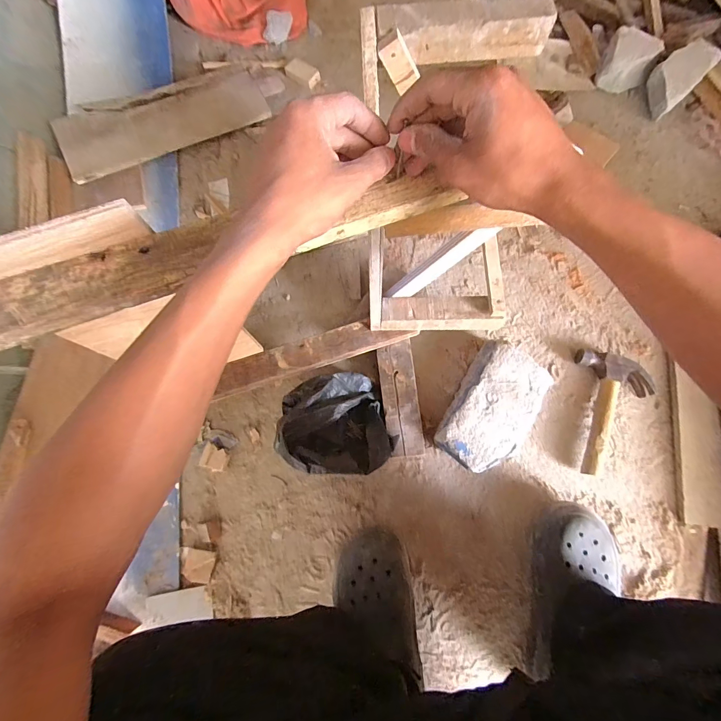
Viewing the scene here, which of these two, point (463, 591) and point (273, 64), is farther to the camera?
point (273, 64)

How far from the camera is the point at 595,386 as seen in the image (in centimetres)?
62.9

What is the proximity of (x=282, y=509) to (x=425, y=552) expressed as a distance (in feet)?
0.788

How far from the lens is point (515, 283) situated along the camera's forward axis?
680 millimetres

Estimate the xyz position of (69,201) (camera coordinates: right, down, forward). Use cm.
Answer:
(-58.0, -31.7, 70.7)

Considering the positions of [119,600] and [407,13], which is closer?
[407,13]

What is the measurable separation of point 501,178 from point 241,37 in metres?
0.968

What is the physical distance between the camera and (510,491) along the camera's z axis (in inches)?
23.18

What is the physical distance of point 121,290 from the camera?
0.279 metres

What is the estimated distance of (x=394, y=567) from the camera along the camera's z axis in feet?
1.636

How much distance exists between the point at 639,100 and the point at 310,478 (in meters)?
1.036

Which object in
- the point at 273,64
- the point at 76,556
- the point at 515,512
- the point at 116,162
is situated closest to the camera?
the point at 76,556

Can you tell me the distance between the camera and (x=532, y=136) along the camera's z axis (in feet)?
0.708

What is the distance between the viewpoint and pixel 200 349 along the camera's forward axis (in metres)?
0.213

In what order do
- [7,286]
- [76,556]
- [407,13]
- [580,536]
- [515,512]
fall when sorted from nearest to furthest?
[76,556]
[7,286]
[407,13]
[580,536]
[515,512]

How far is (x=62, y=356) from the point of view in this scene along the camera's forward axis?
601 millimetres

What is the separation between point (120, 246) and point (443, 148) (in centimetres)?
26.5

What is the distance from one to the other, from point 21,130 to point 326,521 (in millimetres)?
936

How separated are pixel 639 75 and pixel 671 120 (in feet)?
0.381

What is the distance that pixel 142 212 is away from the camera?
71.2 cm

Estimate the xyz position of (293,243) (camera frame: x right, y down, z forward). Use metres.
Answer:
(-0.044, -0.078, 0.236)

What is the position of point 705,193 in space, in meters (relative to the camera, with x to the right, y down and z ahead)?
(0.715, -0.346, 0.736)
